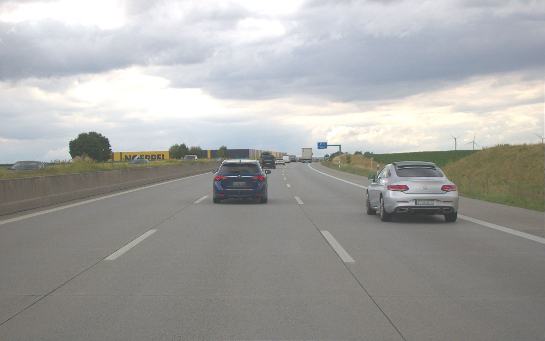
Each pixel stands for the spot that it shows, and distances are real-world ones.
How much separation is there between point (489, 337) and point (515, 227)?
45.2 feet

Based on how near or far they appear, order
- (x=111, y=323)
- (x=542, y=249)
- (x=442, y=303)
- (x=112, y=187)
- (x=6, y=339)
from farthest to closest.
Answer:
(x=112, y=187) > (x=542, y=249) > (x=442, y=303) > (x=111, y=323) > (x=6, y=339)

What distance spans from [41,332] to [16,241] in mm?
9290

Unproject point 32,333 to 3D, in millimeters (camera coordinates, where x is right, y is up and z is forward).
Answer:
(-2078, -1443, 8490)

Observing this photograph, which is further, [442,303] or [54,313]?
[442,303]

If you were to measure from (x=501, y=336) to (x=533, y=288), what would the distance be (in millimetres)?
3297

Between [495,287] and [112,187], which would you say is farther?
[112,187]

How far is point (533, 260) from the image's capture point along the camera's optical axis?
579 inches

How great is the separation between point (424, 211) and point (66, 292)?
11356 millimetres

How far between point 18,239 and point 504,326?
36.4 ft

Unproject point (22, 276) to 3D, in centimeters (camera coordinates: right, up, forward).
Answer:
(-317, -139, 1244)

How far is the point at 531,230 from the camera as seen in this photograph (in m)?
20.5

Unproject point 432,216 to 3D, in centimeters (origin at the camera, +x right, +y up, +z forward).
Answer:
(353, -106, 2124)

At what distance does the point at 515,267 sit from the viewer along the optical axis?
13676 mm

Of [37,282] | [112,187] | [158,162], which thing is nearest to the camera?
[37,282]

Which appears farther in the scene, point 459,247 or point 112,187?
point 112,187

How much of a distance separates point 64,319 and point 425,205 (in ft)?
42.4

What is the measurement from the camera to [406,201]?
69.2ft

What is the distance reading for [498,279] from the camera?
1243 centimetres

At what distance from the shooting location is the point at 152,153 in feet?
197

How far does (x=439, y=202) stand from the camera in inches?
819

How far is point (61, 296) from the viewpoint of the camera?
10.5 meters

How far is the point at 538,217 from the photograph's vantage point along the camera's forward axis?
25.2 m
